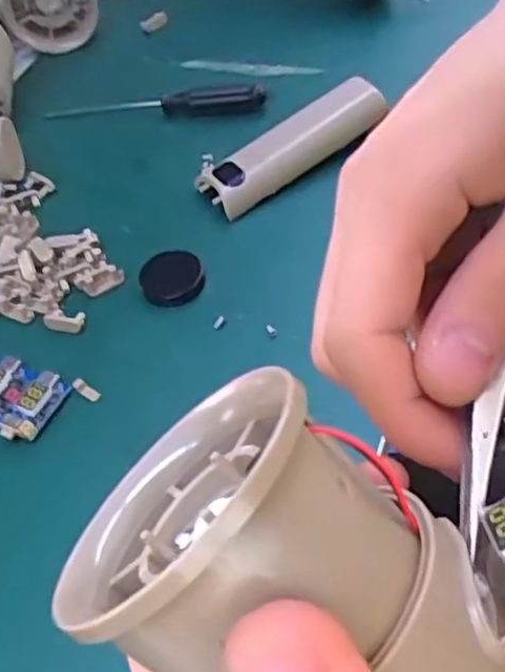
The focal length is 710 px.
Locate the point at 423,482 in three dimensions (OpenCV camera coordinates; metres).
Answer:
(0.039, 0.033, 0.160)

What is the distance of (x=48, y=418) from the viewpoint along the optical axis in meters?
0.302

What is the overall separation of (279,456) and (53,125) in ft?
1.240

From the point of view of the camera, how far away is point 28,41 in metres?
0.481

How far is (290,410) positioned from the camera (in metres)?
0.112

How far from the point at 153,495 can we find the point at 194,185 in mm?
253

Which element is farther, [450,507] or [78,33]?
[78,33]

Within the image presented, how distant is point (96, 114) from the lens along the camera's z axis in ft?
1.425

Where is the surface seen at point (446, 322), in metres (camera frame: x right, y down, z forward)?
(0.042, -0.003, 0.153)

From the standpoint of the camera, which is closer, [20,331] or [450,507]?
[450,507]

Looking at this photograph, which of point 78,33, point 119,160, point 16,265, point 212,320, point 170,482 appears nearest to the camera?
point 170,482

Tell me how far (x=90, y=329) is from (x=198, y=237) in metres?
0.070

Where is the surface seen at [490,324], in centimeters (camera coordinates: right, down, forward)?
(5.2, -0.2, 15.3)

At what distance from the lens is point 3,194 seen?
0.393 m

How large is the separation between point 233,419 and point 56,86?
38.1 cm

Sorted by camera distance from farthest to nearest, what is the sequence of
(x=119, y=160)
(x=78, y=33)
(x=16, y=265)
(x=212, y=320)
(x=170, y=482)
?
(x=78, y=33) → (x=119, y=160) → (x=16, y=265) → (x=212, y=320) → (x=170, y=482)

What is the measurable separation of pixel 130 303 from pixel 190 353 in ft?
0.138

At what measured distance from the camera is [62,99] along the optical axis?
452 millimetres

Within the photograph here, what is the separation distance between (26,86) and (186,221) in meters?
0.178

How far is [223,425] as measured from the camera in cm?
14.9

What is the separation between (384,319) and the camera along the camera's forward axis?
154 millimetres

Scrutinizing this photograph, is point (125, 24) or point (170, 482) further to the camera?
point (125, 24)

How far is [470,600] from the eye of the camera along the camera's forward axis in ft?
0.415
